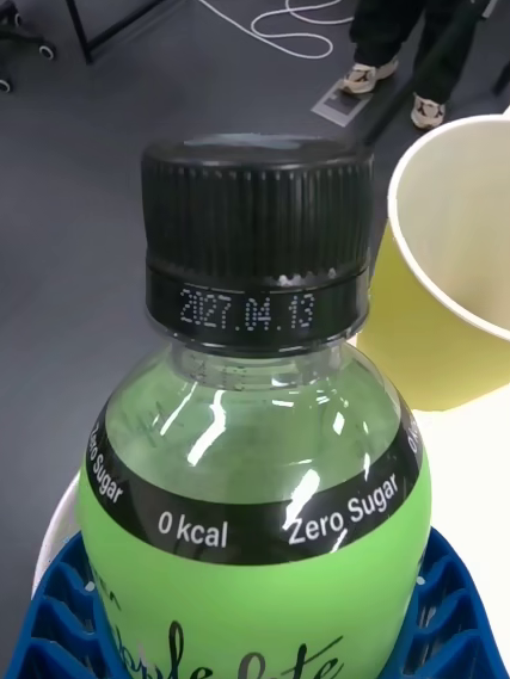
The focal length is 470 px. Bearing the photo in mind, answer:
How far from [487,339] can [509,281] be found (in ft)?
0.665

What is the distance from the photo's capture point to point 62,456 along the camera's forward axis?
48.90 inches

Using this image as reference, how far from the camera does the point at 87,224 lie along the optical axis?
1.565 meters

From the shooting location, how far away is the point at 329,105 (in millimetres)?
1832

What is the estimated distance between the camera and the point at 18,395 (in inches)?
51.83

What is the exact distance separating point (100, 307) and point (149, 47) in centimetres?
123.4

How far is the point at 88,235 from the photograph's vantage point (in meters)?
1.548

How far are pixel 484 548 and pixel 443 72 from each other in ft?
5.452

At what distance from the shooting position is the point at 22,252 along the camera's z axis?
4.982 ft

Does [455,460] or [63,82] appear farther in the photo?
[63,82]

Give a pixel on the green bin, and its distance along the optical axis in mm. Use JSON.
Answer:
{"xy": [477, 270], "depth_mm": 494}

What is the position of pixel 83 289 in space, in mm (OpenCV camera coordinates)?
(-534, -155, 1462)

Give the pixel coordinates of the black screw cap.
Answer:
(259, 251)

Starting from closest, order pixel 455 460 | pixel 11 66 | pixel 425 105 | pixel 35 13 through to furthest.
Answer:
1. pixel 455 460
2. pixel 425 105
3. pixel 11 66
4. pixel 35 13

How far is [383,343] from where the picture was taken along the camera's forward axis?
1.430 ft

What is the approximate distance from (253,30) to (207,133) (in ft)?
2.115

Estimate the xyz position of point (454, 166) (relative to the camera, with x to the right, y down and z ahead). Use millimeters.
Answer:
(173, -150, 408)

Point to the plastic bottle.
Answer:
[255, 531]

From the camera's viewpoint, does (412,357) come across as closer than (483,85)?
Yes

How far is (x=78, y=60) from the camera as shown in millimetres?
1920
